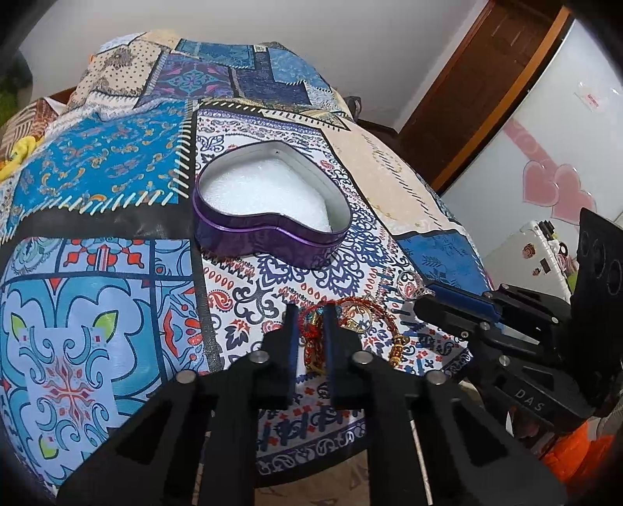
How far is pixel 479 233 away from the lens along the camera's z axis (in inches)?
38.65

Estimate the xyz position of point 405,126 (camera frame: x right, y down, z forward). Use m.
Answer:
(0.878, -1.169, 1.908)

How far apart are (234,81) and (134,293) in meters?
0.56

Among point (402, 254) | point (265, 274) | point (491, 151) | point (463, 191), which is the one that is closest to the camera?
point (265, 274)

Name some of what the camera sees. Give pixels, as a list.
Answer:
- wooden door [487, 78]
- purple heart-shaped tin [269, 206]

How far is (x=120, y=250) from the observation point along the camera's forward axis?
4.36 inches

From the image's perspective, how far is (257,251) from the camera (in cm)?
14.7

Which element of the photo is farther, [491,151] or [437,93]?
[437,93]

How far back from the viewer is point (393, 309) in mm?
160

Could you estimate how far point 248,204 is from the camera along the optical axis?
0.14 m

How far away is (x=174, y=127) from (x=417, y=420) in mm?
289

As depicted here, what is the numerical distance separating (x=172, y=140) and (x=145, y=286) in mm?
147

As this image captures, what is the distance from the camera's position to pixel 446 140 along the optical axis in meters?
1.54

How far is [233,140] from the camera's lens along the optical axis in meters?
0.21

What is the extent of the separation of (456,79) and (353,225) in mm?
2122

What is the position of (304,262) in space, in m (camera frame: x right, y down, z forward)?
(-0.005, 0.008, 0.153)

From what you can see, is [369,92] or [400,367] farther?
[369,92]

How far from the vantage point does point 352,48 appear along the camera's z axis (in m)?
1.19
